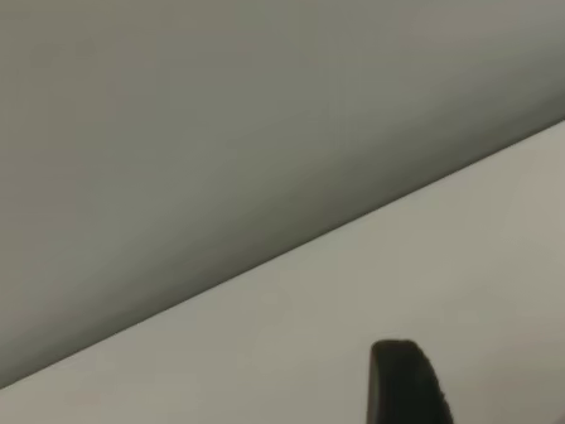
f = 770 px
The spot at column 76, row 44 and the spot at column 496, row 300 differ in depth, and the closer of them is the spot at column 76, row 44.
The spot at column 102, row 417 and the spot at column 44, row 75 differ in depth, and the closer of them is the spot at column 44, row 75.
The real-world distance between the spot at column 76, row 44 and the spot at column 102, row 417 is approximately 207 millimeters.
